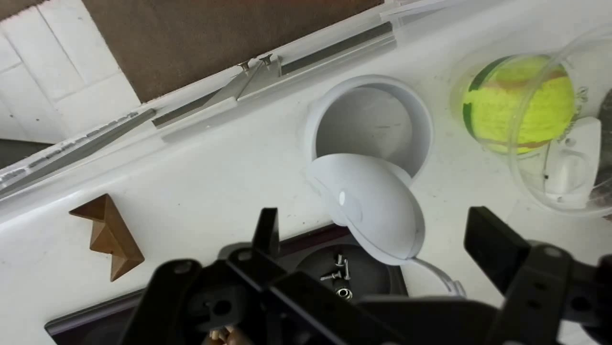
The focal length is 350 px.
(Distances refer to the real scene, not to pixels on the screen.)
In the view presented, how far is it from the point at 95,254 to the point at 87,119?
1.398 m

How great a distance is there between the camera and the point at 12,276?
0.284 metres

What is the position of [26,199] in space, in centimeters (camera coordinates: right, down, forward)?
(-23.2, 2.0, 28.9)

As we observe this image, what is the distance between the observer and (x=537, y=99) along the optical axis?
0.675 ft

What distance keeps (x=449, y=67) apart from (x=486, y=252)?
16.8 centimetres

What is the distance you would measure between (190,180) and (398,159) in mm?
165

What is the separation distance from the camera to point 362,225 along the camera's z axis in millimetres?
179

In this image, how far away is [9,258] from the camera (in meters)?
0.278

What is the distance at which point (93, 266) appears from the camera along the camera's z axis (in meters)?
0.288

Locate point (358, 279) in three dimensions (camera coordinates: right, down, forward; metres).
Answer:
(0.044, 0.092, 0.307)

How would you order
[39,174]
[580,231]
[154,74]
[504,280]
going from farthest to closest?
1. [154,74]
2. [39,174]
3. [580,231]
4. [504,280]

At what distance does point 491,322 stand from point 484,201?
0.245m

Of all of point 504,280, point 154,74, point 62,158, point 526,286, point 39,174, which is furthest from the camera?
point 154,74

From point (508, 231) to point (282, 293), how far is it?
0.091 m

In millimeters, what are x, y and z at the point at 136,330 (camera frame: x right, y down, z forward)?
(-41, 37, 84)

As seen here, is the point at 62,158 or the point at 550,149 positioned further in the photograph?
the point at 62,158

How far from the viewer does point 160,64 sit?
138.8 cm

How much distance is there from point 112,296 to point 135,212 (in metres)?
0.083

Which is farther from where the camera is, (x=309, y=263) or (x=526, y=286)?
(x=309, y=263)

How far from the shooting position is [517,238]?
0.126 metres

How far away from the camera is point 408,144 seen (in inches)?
10.90

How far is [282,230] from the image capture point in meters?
0.294

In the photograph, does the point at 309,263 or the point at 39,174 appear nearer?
the point at 309,263
